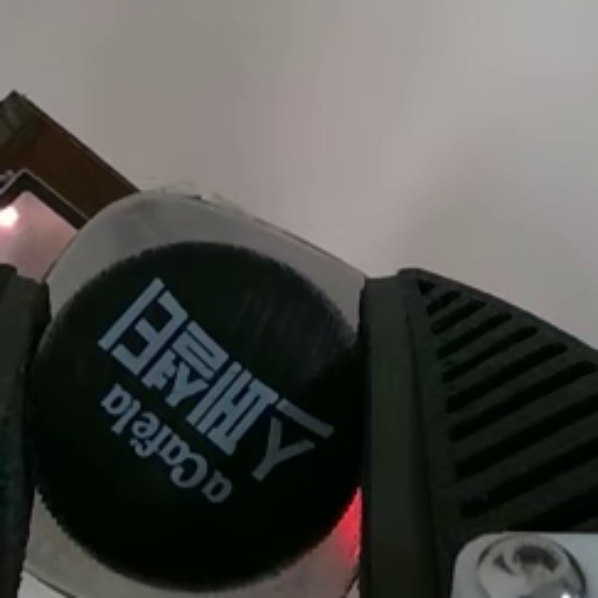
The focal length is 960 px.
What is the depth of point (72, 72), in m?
0.31
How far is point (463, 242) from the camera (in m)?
0.31
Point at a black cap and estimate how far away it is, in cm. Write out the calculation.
Location: (193, 426)
Edge pixels: (195, 244), (195, 586)
Size in the image = 586 - 244 = 342 px
Real size: about 3.8 cm
Distance from the camera = focal length * real size / size in the image = 960 * 3.8 / 342 = 10.7 cm
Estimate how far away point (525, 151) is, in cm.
32.6
